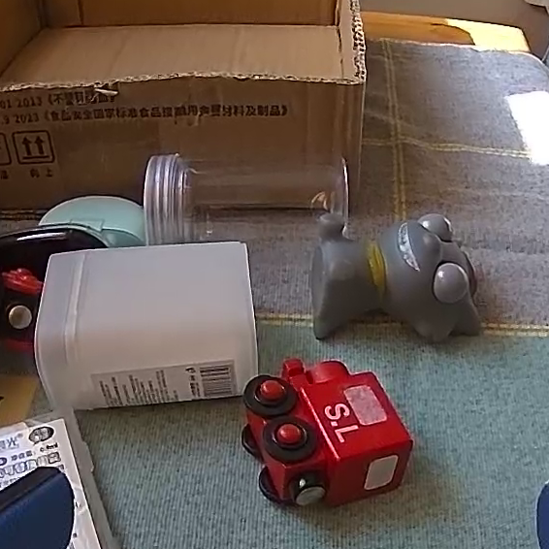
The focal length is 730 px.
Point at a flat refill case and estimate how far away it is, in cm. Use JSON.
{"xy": [91, 545], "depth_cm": 22.6}
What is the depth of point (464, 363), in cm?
30.2
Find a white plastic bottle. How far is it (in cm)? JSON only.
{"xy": [146, 324], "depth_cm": 26.0}
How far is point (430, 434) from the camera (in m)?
0.276
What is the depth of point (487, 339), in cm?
31.3
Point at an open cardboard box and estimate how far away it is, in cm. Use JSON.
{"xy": [138, 146], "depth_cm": 34.0}
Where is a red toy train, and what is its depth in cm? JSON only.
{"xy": [333, 432], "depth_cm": 24.1}
